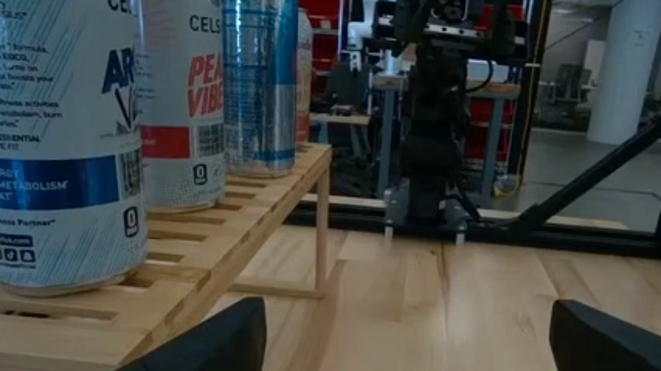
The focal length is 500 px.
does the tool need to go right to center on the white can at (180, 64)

Nope.

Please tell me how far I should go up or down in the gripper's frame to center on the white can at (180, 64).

Up 5.2 centimeters.

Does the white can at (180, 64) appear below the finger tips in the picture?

Nope.

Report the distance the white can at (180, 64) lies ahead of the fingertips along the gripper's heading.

~16.8 centimeters.

